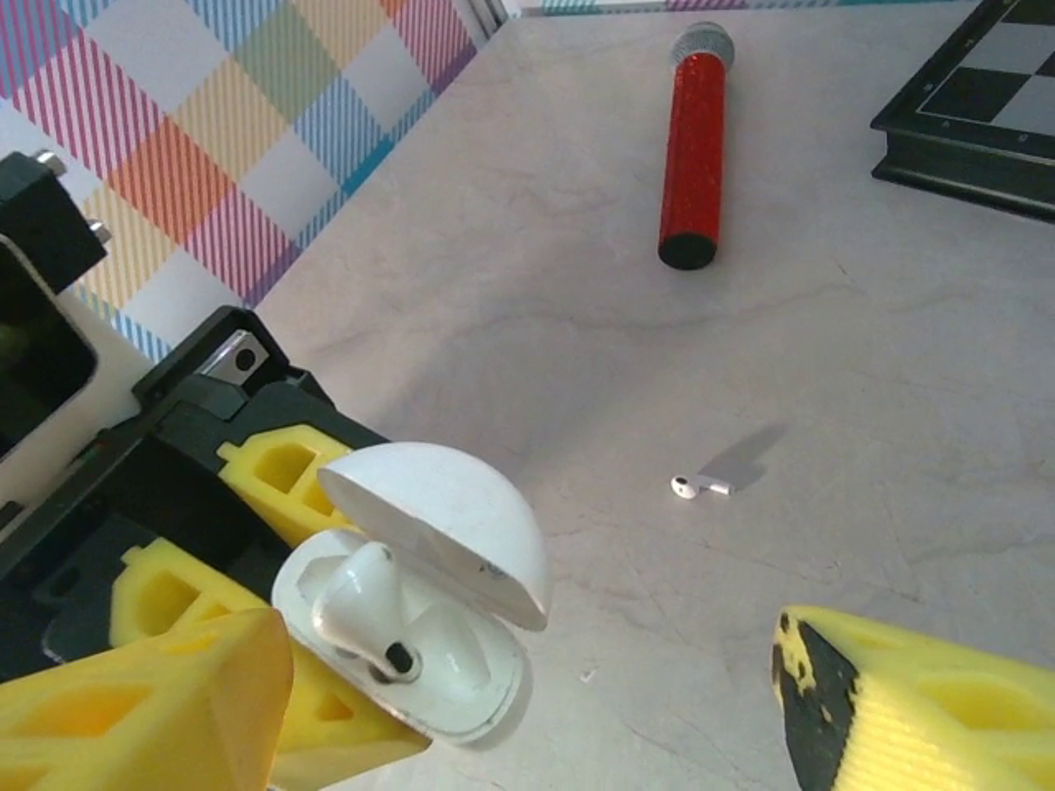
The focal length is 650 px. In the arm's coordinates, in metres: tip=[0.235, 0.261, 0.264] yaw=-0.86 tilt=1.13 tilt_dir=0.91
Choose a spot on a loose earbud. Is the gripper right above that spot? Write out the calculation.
Loose earbud: pixel (703, 485)
Spot straight below the gripper: (542, 649)
Error right in the picture ~ 0.002 m
Error up in the picture ~ 0.149 m
Picture right, in the arm's axes = (cos(yaw), sin(yaw)) = (cos(-0.86), sin(-0.86)) = (0.652, -0.758)
Picture up, in the arm's axes = (-sin(yaw), cos(yaw)) = (0.758, 0.652)
Move = error right * picture right + error up * picture up = 0.002 * (0.652, -0.758) + 0.149 * (0.758, 0.652) = (0.114, 0.096) m
Goal = tip + move = (0.235, 0.261) + (0.114, 0.096) = (0.349, 0.357) m
Length of the move = sqrt(0.114**2 + 0.096**2) = 0.149 m
Lined up (within 0.02 m)? 0.149 >= 0.02, so no
